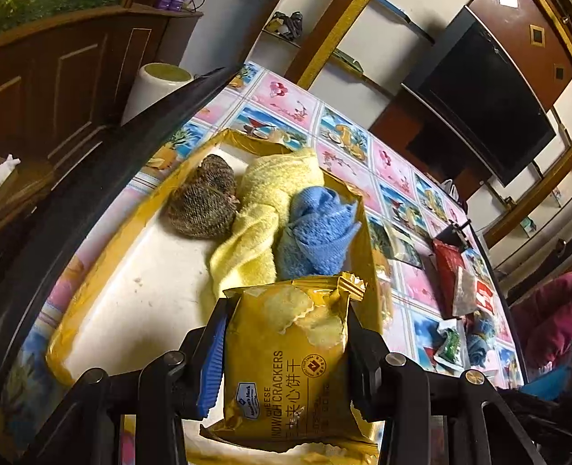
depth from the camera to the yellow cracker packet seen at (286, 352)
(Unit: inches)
About 3.3 inches.
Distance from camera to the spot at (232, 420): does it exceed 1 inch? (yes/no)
yes
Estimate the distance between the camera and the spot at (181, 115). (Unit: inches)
About 12.7 inches.
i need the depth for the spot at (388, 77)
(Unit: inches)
Depth: 55.5 inches.
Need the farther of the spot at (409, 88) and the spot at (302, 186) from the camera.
The spot at (409, 88) is deeper.
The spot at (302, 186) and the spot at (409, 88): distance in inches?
Best guess: 58.7 inches.
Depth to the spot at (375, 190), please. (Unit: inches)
Around 19.0 inches.
